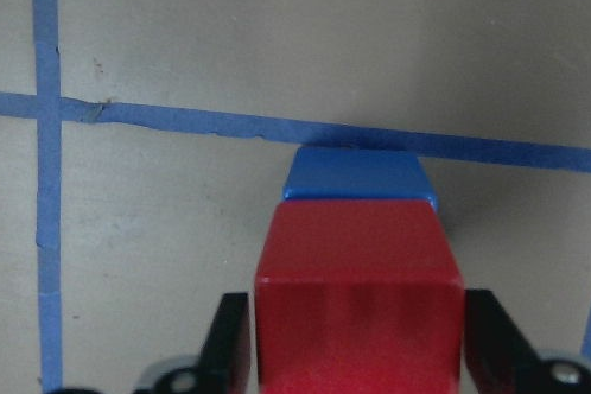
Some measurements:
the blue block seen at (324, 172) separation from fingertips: 2.0 inches
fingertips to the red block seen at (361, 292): 1.3 inches
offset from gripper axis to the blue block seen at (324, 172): left: 0.3 inches and up: 1.4 inches
